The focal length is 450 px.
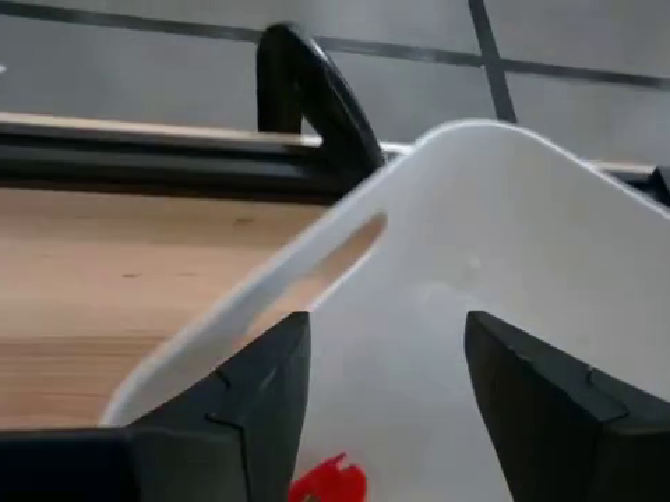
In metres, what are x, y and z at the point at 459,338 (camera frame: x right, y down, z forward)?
(0.050, 0.035, 0.178)

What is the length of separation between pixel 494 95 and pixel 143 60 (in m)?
1.215

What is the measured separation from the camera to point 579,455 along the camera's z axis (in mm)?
62

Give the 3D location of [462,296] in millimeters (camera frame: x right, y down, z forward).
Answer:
(53, 19, 185)

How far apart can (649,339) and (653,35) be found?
7.971 ft

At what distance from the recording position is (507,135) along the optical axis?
12.6cm

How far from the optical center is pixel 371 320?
0.586 feet

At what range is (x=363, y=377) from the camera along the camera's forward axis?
16.9 cm

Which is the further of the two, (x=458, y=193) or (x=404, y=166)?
(x=458, y=193)

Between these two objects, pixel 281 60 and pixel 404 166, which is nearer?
pixel 404 166

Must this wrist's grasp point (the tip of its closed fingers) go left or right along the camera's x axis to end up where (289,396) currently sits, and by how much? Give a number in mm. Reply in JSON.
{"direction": "left", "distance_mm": 23}

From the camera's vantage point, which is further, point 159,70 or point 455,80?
point 455,80

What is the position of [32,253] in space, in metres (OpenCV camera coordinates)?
(-0.122, 0.001, 0.187)

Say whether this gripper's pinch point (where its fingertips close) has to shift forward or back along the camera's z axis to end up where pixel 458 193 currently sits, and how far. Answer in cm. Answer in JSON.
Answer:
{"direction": "forward", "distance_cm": 3.5}

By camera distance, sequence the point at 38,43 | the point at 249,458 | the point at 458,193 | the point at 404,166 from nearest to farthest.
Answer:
1. the point at 249,458
2. the point at 404,166
3. the point at 458,193
4. the point at 38,43

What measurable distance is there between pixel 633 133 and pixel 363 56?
3.328ft

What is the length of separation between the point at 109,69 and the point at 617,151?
5.667 ft

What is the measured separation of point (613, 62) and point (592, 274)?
2.121 meters

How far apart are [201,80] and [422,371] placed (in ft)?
5.039

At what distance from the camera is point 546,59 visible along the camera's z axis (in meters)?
1.748

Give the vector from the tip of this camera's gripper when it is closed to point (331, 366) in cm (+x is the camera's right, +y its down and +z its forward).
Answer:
(-1.6, 2.5, 6.2)

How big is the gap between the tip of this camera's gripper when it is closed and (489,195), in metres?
0.061

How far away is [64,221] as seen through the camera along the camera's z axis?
0.196 metres

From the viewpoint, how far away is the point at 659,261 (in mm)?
121

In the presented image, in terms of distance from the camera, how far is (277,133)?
21.3cm

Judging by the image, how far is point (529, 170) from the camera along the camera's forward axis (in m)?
0.131

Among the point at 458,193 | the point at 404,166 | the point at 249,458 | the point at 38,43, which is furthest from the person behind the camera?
the point at 38,43
